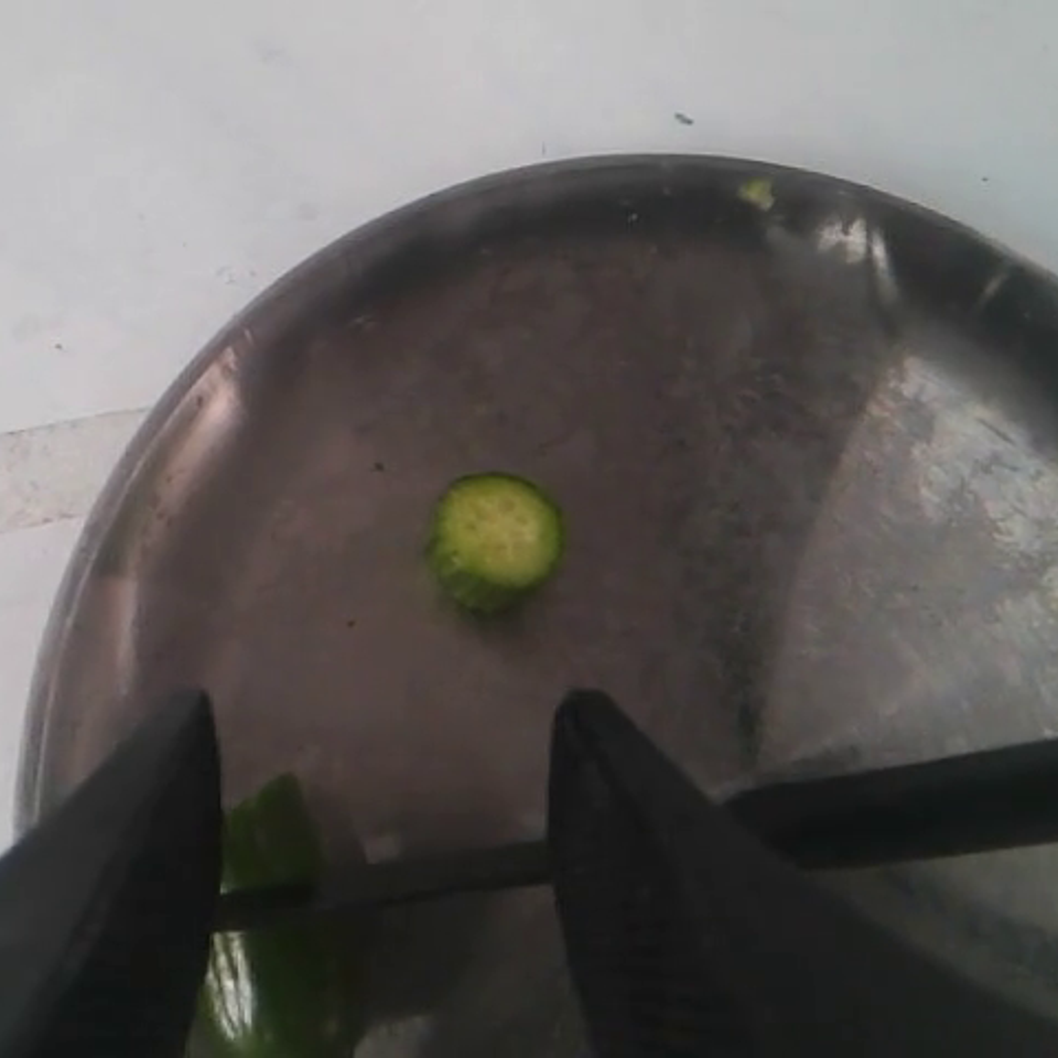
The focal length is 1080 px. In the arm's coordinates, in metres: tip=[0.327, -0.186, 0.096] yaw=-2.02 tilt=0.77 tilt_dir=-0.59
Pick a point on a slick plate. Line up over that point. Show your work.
Slick plate: pixel (113, 640)
Going straight down, the gripper lands at: (324, 831)
Offset right in the picture ≈ -0.038 m
Offset up in the picture ≈ 0.031 m
Picture right, in the arm's axes = (cos(yaw), sin(yaw)) = (cos(-2.02), sin(-2.02)) = (-0.434, -0.901)
Picture up, in the arm's axes = (-sin(yaw), cos(yaw)) = (0.901, -0.434)
Move = offset right × picture right + offset up × picture up = -0.038 × (-0.434, -0.901) + 0.031 × (0.901, -0.434) = (0.044, 0.021) m
Goal = tip + move = (0.327, -0.186) + (0.044, 0.021) = (0.371, -0.165) m
Length of the move = √(0.044² + 0.021²) = 0.049 m
Lined up before the move (within 0.02 m)? 0.049 ≥ 0.02, so no
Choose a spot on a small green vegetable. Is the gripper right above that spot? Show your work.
Small green vegetable: pixel (270, 834)
Going straight down, the gripper lands at: (324, 831)
Offset right in the picture ≈ -0.009 m
Offset up in the picture ≈ -0.001 m
Picture right, in the arm's axes = (cos(yaw), sin(yaw)) = (cos(-2.02), sin(-2.02)) = (-0.434, -0.901)
Picture up, in the arm's axes = (-sin(yaw), cos(yaw)) = (0.901, -0.434)
Move = offset right × picture right + offset up × picture up = -0.009 × (-0.434, -0.901) + (-0.001) × (0.901, -0.434) = (0.003, 0.009) m
Goal = tip + move = (0.327, -0.186) + (0.003, 0.009) = (0.330, -0.177) m
Length of the move = √(0.003² + 0.009²) = 0.009 m
Lined up (within 0.02 m)? 0.009 < 0.02, so yes
